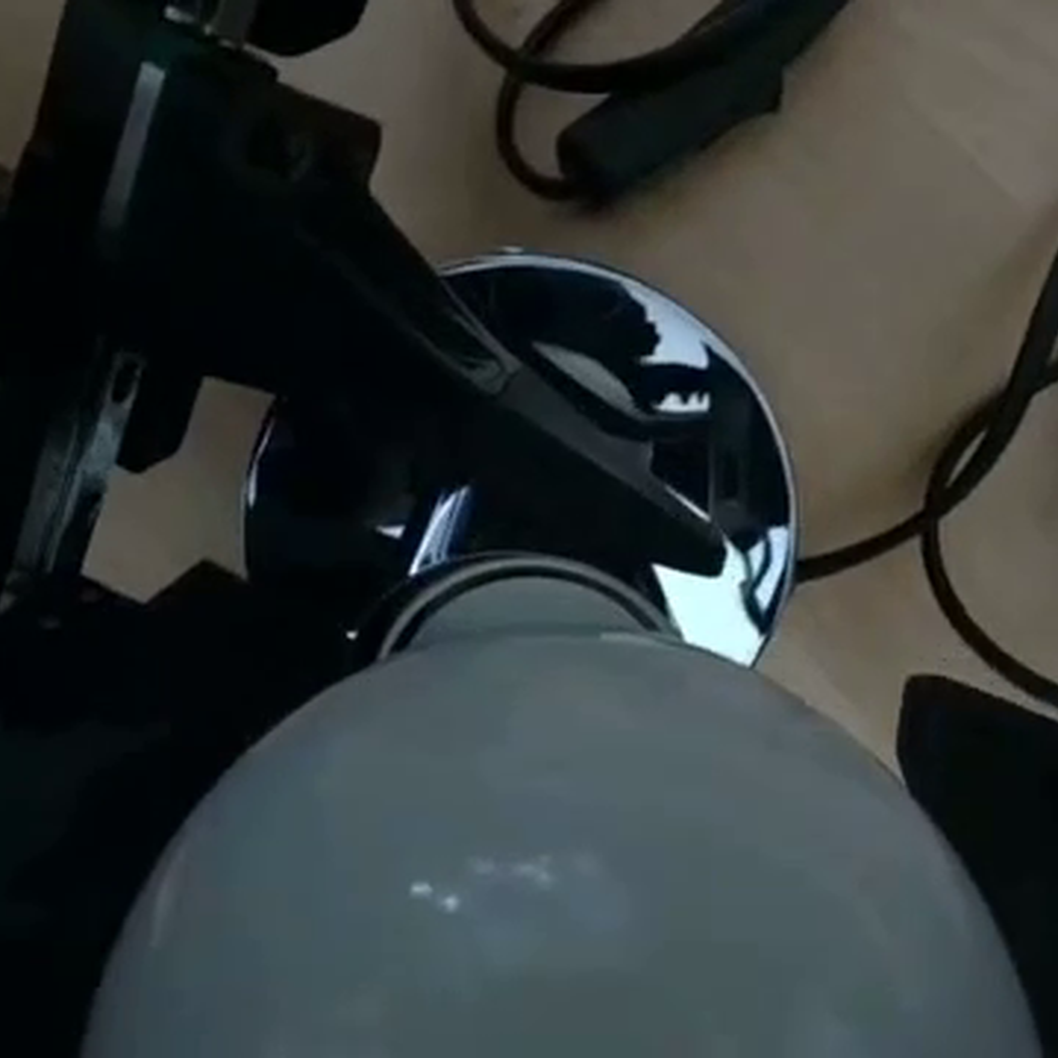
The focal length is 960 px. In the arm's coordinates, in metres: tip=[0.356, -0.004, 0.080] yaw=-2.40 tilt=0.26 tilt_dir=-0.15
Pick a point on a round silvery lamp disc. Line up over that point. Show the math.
Round silvery lamp disc: at (351, 527)
Spot straight below the gripper: (618, 696)
Gap right in the image ≈ -0.049 m
Gap up in the image ≈ 0.011 m
Image right, in the arm's axes = (cos(yaw), sin(yaw)) = (cos(-2.40), sin(-2.40)) = (-0.737, -0.675)
Image up, in the arm's axes = (-sin(yaw), cos(yaw)) = (0.675, -0.737)
Move = gap right × image right + gap up × image up = -0.049 × (-0.737, -0.675) + 0.011 × (0.675, -0.737) = (0.044, 0.025) m
Target = tip + move = (0.356, -0.004) + (0.044, 0.025) = (0.400, 0.021) m
Distance to move = √(0.044² + 0.025²) = 0.051 m
Lined up before the move (within 0.02 m)? 0.051 ≥ 0.02, so no
